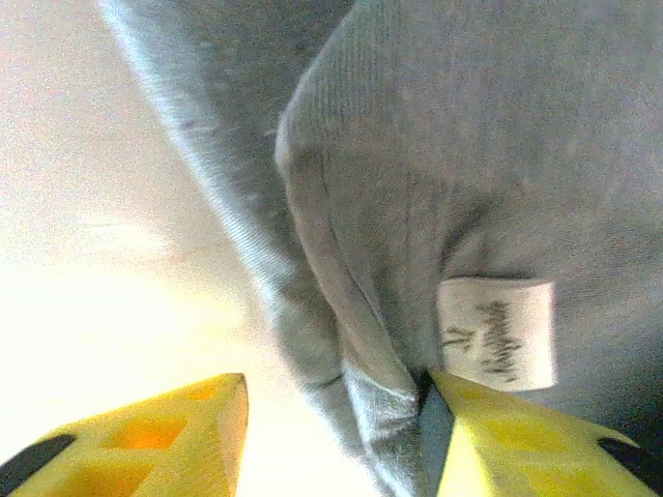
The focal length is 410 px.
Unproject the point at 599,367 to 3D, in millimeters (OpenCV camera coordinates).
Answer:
(74, 33, 111)

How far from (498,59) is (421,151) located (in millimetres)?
23

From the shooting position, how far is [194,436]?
0.065 metres

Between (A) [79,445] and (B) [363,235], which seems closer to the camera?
(A) [79,445]

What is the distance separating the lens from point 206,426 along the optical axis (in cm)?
7.0

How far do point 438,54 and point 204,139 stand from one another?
4.7 centimetres

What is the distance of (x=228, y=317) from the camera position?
9.5 centimetres

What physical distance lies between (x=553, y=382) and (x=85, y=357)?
12.6cm

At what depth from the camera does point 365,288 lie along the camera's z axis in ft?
0.299

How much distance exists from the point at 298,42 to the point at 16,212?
0.070 meters

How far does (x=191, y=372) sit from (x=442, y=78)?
94 mm

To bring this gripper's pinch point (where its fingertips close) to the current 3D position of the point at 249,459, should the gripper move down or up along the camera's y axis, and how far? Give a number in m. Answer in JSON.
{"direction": "down", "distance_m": 0.033}

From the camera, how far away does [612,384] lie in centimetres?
11.4

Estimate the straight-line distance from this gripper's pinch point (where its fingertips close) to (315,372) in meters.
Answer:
0.009

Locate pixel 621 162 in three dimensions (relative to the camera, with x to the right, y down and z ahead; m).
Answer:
(0.063, -0.019, 0.086)

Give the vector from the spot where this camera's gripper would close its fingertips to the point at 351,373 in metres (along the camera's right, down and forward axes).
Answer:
(0.004, -0.004, 0.004)

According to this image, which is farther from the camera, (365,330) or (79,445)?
(365,330)

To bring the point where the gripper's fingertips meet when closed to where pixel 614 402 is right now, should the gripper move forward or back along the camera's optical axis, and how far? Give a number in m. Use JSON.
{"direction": "forward", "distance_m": 0.024}

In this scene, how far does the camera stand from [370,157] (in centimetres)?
8.2

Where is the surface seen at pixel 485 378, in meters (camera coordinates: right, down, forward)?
(0.040, 0.033, 0.104)

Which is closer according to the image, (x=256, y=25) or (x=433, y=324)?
(x=256, y=25)

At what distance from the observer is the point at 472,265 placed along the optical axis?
0.094 meters

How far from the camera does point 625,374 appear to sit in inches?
4.45

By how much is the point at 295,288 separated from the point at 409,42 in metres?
0.054

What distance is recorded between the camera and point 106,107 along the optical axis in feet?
0.239
